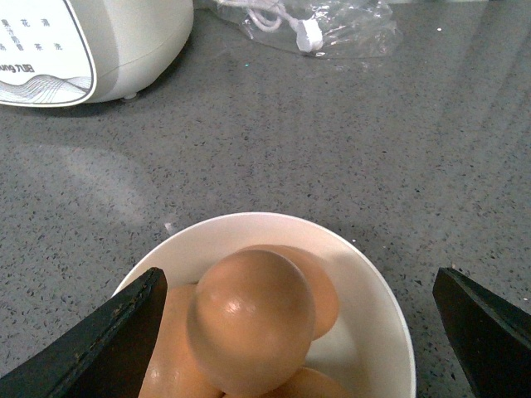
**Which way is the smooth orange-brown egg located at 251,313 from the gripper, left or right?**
Left!

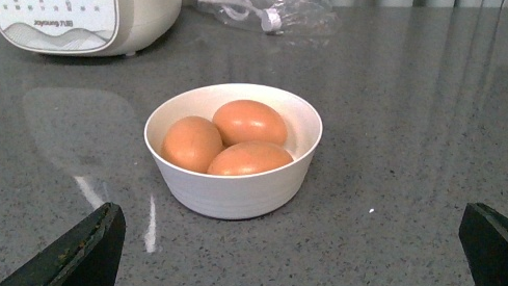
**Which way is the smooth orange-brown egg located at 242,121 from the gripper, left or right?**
Left!

